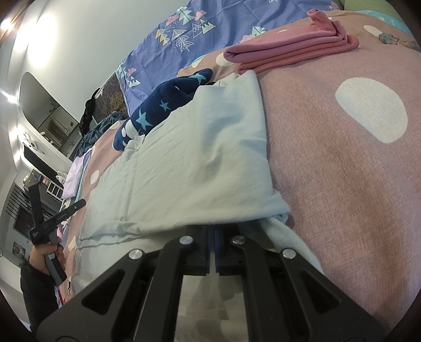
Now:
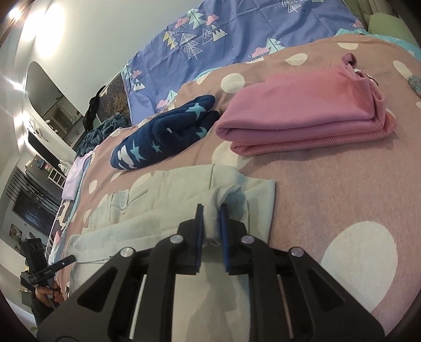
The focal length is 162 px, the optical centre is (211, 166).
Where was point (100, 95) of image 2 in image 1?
[96, 97]
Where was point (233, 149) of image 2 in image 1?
[239, 72]
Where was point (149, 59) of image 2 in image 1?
[143, 56]
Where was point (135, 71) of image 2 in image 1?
[130, 69]
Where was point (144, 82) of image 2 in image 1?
[139, 79]
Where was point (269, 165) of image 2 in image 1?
[270, 74]
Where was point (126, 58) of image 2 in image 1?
[119, 59]
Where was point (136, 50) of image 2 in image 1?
[129, 51]
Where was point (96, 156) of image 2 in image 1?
[97, 149]
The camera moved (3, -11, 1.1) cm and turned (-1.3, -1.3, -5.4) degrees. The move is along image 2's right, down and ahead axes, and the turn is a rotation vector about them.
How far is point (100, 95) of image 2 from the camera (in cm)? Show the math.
Same point in image 1: (96, 97)
Lens distortion: too large to triangulate
Depth by eye ≈ 103.1 cm
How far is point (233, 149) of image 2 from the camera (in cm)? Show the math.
Same point in image 1: (239, 72)
Lens distortion: too large to triangulate
Depth by eye ≈ 17.9 cm
